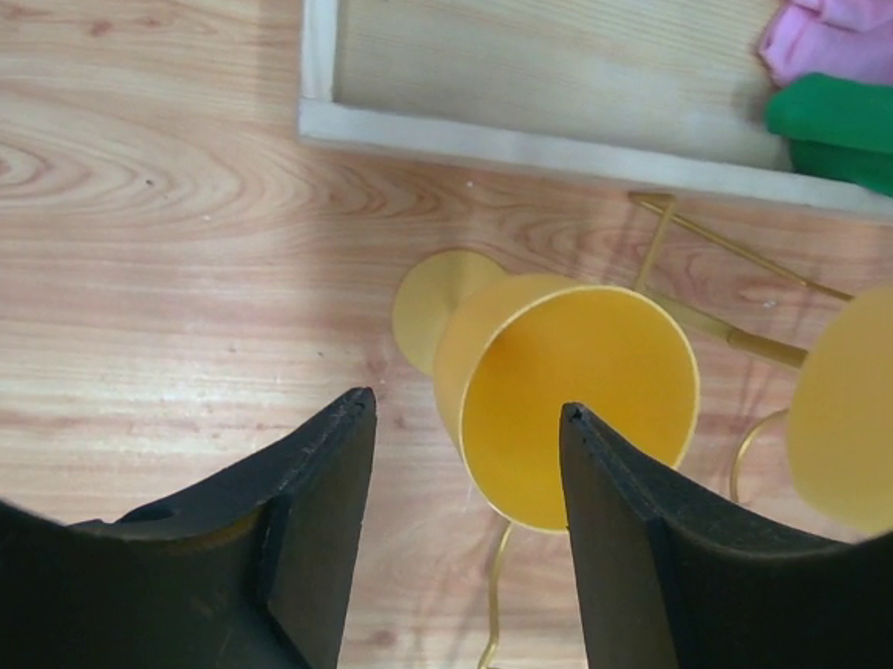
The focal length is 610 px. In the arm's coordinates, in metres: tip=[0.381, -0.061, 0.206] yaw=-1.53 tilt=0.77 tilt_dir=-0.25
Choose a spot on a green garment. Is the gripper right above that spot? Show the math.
Green garment: pixel (884, 138)
Where the gripper would land: (375, 317)
Offset right in the picture ≈ 0.250 m
Offset up in the picture ≈ 0.100 m
Picture right, in the arm's axes = (cos(yaw), sin(yaw)) = (cos(-1.53), sin(-1.53)) = (0.041, -0.999)
Picture up, in the arm's axes = (-sin(yaw), cos(yaw)) = (0.999, 0.041)
Move = offset right * picture right + offset up * picture up = 0.250 * (0.041, -0.999) + 0.100 * (0.999, 0.041) = (0.110, -0.246) m
Target = tip + move = (0.381, -0.061) + (0.110, -0.246) = (0.491, -0.307) m
Distance to move = sqrt(0.110^2 + (-0.246)^2) = 0.269 m
Lined up (within 0.02 m)? 0.269 >= 0.02, so no
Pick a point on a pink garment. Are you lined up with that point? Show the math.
Pink garment: pixel (870, 19)
Where the gripper would land: (375, 317)
Offset right in the picture ≈ 0.277 m
Offset up in the picture ≈ 0.176 m
Picture right, in the arm's axes = (cos(yaw), sin(yaw)) = (cos(-1.53), sin(-1.53)) = (0.041, -0.999)
Picture up, in the arm's axes = (-sin(yaw), cos(yaw)) = (0.999, 0.041)
Move = offset right * picture right + offset up * picture up = 0.277 * (0.041, -0.999) + 0.176 * (0.999, 0.041) = (0.187, -0.270) m
Target = tip + move = (0.381, -0.061) + (0.187, -0.270) = (0.568, -0.331) m
Distance to move = sqrt(0.187^2 + (-0.270)^2) = 0.328 m
Lined up (within 0.02 m)? 0.328 >= 0.02, so no
